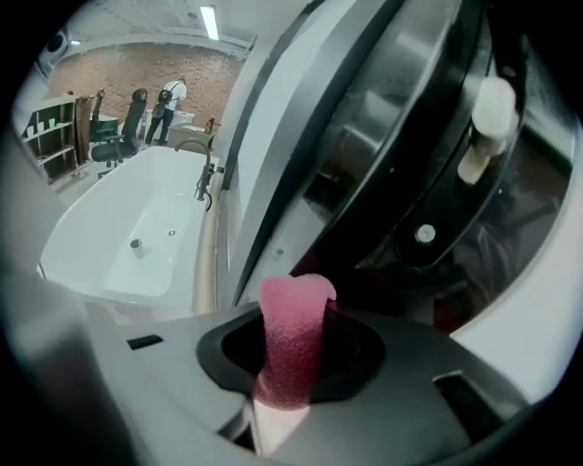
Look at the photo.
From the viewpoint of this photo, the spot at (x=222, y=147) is 194.3 centimetres away.
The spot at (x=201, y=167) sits 101.2 centimetres from the camera.
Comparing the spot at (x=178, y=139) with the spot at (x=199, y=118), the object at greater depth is the spot at (x=199, y=118).
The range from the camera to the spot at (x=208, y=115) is 214.5 centimetres.
